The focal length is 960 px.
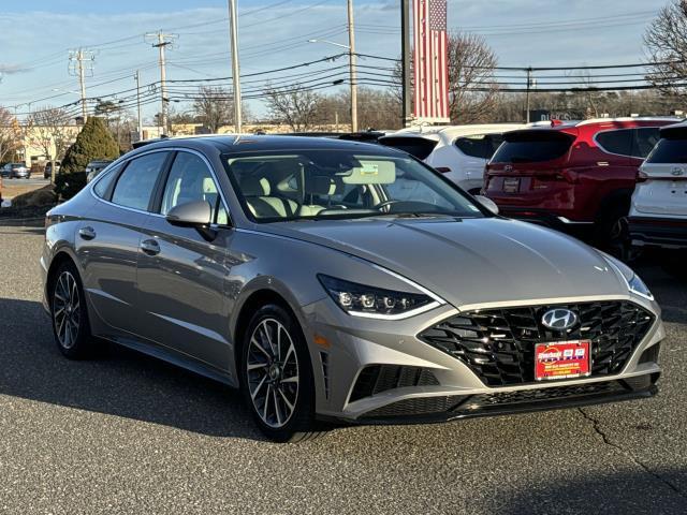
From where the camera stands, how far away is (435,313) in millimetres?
4355

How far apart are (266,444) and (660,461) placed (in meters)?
1.95

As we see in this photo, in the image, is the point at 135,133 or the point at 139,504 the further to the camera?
the point at 135,133

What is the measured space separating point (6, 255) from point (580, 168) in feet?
29.8

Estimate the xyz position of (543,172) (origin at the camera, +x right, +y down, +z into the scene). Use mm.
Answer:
(2353, -1003, 11242)

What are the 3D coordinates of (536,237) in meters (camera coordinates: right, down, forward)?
(1.06, -0.11, 5.24)

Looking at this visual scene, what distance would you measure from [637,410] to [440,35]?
2392 cm

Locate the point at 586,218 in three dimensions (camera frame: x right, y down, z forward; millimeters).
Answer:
(2812, -453, 11062)

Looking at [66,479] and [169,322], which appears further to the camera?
[169,322]

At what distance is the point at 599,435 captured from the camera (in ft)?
16.5

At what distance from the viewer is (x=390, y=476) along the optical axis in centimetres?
441

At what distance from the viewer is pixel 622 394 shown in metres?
4.75

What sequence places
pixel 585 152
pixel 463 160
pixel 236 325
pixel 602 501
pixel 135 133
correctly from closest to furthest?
1. pixel 602 501
2. pixel 236 325
3. pixel 585 152
4. pixel 463 160
5. pixel 135 133

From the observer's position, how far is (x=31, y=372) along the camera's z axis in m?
6.73

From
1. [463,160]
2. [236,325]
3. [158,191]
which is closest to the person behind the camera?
[236,325]

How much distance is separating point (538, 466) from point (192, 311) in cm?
219

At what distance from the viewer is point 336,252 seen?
4.75 metres

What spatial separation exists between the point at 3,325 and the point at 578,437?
562cm

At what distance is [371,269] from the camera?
4566mm

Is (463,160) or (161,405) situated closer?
(161,405)

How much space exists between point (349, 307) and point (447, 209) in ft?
5.69

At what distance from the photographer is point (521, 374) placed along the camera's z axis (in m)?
4.45

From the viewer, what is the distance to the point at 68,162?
86.6ft
